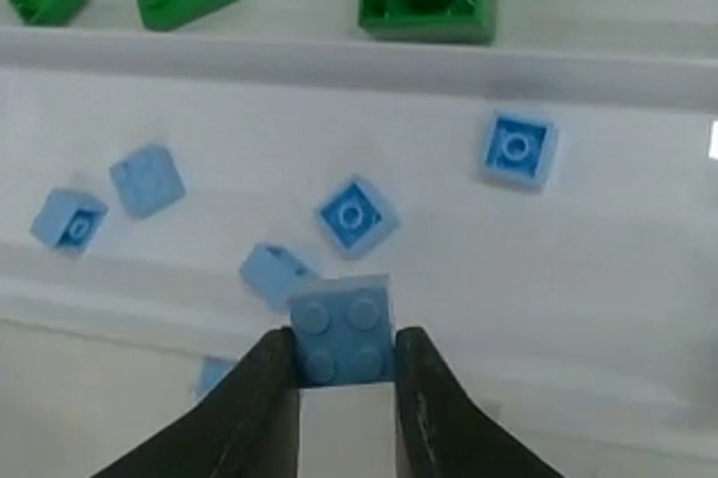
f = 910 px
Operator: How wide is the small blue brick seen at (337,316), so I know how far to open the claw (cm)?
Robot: Approximately 1.5 cm
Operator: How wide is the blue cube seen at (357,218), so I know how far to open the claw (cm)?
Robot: Approximately 1.8 cm
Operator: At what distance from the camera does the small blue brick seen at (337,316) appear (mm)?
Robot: Approximately 144 mm
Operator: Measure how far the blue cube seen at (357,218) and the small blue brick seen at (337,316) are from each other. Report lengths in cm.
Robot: Approximately 9.7 cm
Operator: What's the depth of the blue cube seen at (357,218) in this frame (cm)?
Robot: Approximately 24.0 cm
